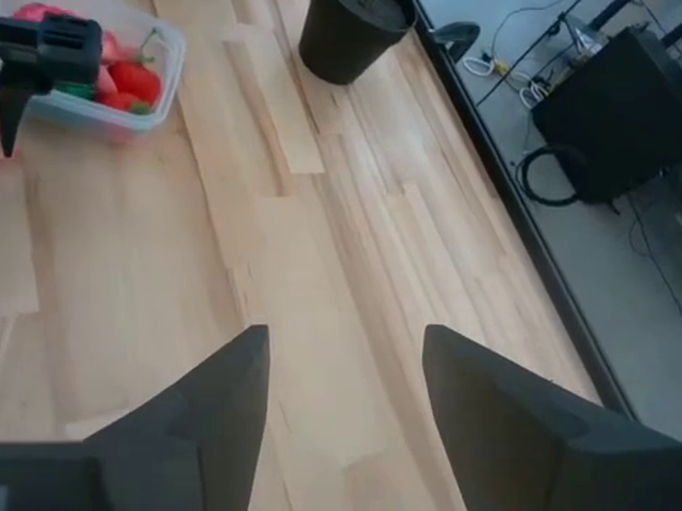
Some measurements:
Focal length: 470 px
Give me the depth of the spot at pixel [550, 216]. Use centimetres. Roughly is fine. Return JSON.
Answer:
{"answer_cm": 215}
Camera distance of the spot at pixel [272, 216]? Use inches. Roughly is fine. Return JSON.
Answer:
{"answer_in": 17}
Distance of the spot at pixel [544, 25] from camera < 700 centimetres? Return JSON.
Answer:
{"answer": true}
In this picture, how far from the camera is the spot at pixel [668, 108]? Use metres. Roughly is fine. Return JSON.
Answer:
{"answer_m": 2.02}
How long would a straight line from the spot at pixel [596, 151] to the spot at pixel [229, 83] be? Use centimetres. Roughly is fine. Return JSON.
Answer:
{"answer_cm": 222}
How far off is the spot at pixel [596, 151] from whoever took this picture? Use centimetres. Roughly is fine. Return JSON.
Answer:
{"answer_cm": 225}
